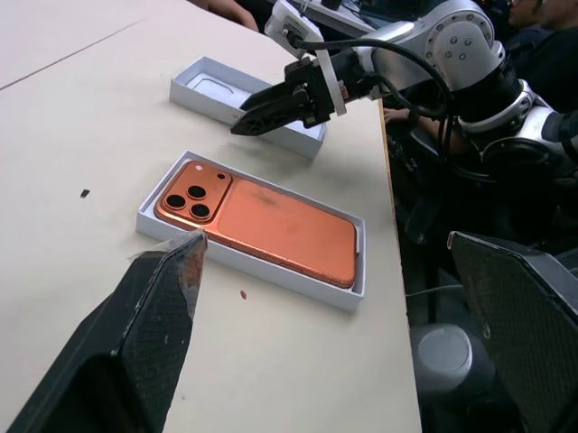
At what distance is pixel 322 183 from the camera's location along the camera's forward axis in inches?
13.92

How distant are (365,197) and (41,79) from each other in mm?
315

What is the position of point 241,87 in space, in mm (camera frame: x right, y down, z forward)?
(-54, -155, 431)

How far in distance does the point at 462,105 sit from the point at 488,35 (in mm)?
60

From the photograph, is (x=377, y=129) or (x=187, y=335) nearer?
(x=187, y=335)

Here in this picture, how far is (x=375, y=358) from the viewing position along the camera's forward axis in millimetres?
237

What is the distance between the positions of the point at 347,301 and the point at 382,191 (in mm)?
163

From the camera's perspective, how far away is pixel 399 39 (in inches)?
12.05

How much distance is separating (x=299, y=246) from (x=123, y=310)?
210mm

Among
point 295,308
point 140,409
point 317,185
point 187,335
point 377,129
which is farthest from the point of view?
point 377,129

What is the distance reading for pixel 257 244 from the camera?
0.834 feet

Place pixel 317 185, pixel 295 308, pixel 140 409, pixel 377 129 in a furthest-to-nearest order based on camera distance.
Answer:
1. pixel 377 129
2. pixel 317 185
3. pixel 295 308
4. pixel 140 409

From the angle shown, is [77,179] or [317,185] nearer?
[77,179]

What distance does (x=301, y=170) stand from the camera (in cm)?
35.6

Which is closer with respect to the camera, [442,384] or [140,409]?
[140,409]

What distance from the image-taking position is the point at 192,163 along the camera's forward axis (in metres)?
0.296

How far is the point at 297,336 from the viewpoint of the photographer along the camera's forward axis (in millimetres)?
229

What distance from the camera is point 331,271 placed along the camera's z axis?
0.260 metres

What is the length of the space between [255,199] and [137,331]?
0.760 ft

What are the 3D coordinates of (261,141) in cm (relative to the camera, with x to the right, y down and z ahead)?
(-2.6, -7.7, 37.2)

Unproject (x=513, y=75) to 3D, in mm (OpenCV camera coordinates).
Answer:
(206, -127, 319)

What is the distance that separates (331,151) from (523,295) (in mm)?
342

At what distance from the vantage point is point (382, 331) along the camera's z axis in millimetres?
255
